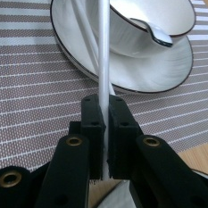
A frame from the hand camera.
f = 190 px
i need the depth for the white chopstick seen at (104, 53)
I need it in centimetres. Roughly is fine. 9 centimetres
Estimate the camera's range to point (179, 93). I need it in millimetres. 258 millimetres
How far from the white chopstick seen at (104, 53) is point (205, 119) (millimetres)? 212 millimetres
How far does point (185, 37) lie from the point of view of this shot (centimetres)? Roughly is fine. 26 centimetres
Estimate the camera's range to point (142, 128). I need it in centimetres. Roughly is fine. 21 centimetres
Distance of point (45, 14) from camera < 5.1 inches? No
